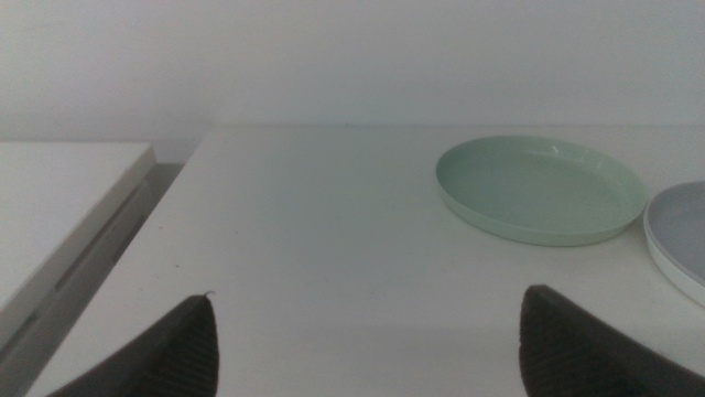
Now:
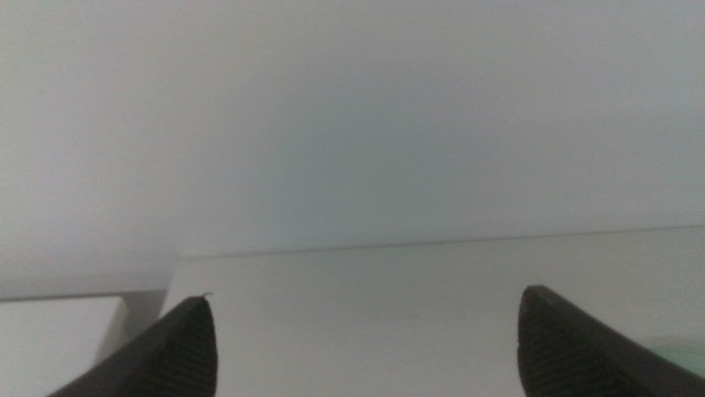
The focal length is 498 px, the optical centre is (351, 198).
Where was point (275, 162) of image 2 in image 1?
[312, 16]
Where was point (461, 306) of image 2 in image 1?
[498, 166]
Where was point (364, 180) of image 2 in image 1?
[401, 45]
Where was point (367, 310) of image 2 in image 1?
[397, 165]
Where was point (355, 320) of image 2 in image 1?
[384, 171]
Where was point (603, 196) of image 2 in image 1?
[650, 86]
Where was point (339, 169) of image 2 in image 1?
[377, 29]
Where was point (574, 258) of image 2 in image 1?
[620, 143]
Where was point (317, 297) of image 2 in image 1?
[345, 155]
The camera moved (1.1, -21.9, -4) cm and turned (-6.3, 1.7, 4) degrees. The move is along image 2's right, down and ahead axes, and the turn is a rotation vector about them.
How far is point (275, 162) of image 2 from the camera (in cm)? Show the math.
Same point in image 1: (312, 16)
Lens distortion: small
Without the rotation = (312, 16) rotated by (6.3, -1.7, -4) degrees = (280, -46)
Parallax in y = -46 - 162 = -208 px
Pixels from centre = -46 - 198 = -244 px
Depth = (focal length · move down - pixels from centre · move ahead) / parallax = (498 · (-21.9) - (-244) · (-4)) / (-208) = (-10906.2 - 976) / (-208) = -11882.2 / (-208) = 57.1 cm
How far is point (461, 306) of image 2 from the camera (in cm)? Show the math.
Same point in image 1: (498, 166)
Lens distortion: small
Without the rotation = (498, 166) rotated by (6.3, -1.7, -4) degrees = (480, 101)
Parallax in y = 101 - 306 = -205 px
Pixels from centre = 101 - 198 = -97 px
Depth = (focal length · move down - pixels from centre · move ahead) / parallax = (498 · (-21.9) - (-97) · (-4)) / (-205) = (-10906.2 - 388) / (-205) = -11294.2 / (-205) = 55.1 cm
